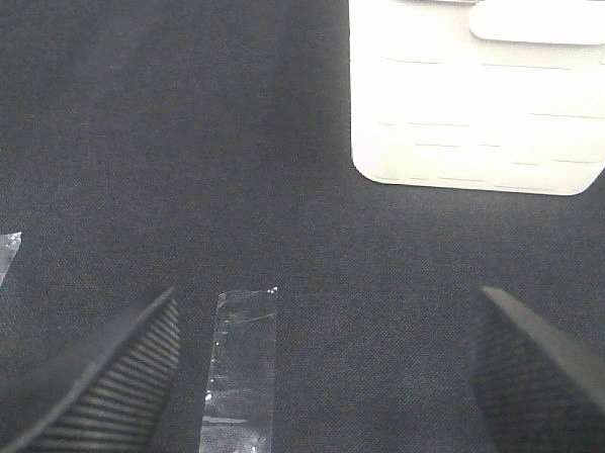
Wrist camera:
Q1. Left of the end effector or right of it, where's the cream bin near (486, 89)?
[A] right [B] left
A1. [A] right

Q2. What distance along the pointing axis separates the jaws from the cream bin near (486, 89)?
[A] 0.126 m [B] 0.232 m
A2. [B] 0.232 m

